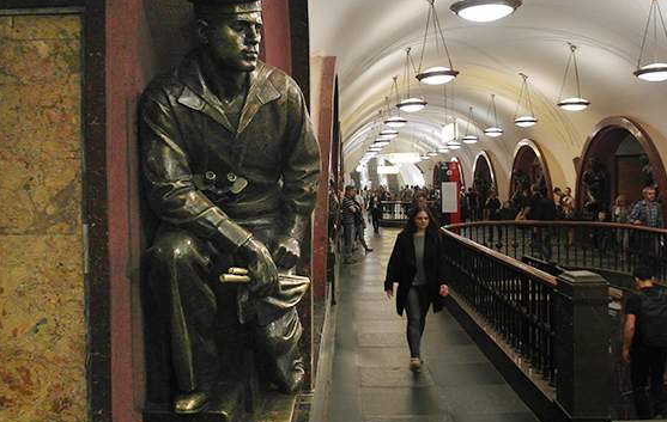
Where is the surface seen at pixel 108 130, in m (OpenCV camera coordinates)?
(-0.64, -0.23, 1.85)

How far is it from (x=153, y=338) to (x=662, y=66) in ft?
35.5

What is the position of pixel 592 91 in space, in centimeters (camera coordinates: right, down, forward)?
(646, -299, 1656)

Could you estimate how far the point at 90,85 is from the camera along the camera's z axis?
1839mm

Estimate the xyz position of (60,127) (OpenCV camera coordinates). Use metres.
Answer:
(-0.77, -0.24, 1.84)

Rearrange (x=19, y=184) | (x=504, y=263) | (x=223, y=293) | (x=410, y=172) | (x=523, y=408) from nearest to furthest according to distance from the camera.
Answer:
(x=19, y=184) → (x=223, y=293) → (x=523, y=408) → (x=504, y=263) → (x=410, y=172)

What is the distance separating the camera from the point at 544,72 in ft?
57.8

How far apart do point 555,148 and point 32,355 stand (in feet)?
68.9

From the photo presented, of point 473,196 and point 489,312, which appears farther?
point 473,196

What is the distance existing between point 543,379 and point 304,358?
1.90 metres

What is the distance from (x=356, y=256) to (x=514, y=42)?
258 inches

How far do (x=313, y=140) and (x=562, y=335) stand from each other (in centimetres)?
254

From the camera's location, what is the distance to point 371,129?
118ft

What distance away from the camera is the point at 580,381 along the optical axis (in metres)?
3.96

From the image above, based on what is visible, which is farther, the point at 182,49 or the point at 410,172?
the point at 410,172

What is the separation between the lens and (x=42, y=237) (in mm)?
1845

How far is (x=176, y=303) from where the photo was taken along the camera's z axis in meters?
2.01

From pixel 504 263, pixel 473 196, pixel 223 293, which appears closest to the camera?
pixel 223 293

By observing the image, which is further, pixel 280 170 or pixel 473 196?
pixel 473 196

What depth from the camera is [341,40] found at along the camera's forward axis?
30.1 feet

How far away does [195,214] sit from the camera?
2032 mm

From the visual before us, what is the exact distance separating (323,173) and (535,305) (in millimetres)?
2044

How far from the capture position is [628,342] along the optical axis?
5.60 meters
